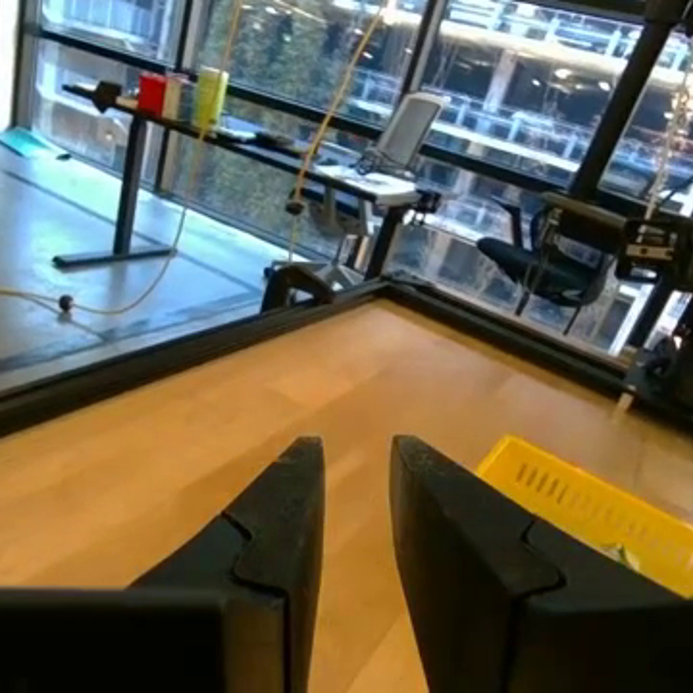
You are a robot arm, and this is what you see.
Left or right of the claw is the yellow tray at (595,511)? right
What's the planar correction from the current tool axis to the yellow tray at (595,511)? 18.5 centimetres to the right, 17.1 centimetres down
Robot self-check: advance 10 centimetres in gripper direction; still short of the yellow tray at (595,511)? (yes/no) yes
